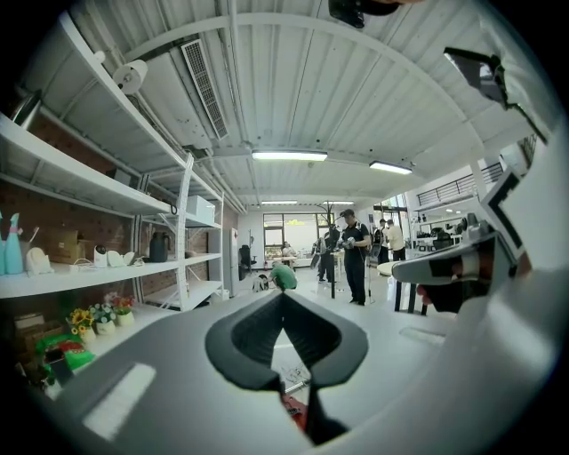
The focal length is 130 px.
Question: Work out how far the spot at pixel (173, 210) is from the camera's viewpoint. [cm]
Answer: 80.9 centimetres

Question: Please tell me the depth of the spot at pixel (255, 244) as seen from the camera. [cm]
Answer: 488.5 centimetres

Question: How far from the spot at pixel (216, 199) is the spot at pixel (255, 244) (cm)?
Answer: 325.1 centimetres

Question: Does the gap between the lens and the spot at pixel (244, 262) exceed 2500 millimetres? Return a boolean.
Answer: True

